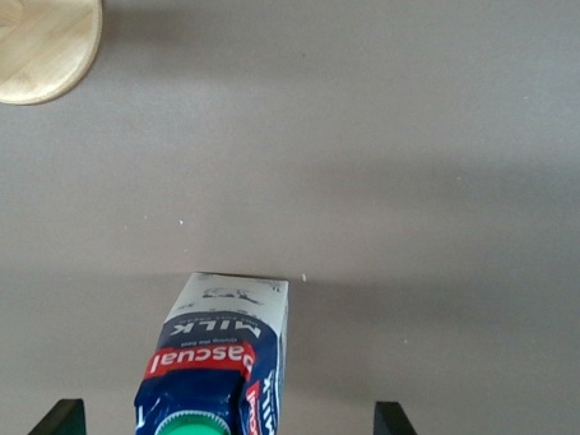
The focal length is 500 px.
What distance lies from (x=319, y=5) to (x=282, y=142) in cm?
9.5

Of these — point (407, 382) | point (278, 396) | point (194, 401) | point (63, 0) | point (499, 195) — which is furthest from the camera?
point (407, 382)

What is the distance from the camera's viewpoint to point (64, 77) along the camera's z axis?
345 mm

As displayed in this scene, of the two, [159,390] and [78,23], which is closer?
[159,390]

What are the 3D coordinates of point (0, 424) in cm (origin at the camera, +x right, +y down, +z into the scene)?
(-25.1, 17.9, 40.3)

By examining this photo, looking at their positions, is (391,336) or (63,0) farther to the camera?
(391,336)

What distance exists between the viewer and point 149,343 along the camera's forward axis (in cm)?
39.0

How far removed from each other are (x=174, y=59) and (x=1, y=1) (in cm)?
11.3

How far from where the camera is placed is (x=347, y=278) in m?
0.381

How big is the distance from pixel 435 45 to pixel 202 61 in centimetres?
16.3

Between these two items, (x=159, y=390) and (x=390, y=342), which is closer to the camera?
(x=159, y=390)

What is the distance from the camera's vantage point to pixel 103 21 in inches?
13.73

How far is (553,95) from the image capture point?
358 millimetres

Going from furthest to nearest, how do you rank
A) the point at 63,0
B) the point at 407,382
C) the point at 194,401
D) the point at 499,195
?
the point at 407,382 > the point at 499,195 > the point at 63,0 > the point at 194,401

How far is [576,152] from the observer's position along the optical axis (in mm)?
365

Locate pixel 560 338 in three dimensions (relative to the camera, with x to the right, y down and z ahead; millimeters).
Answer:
(209, 94, 389)

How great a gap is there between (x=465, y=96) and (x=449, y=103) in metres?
0.012

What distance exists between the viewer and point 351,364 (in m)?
0.393

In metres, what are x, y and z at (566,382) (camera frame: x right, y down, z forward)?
(0.218, 0.130, 0.395)

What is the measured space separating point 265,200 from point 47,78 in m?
0.178

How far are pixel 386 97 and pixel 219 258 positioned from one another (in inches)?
6.68

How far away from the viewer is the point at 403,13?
1.145ft

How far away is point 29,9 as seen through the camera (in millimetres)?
337
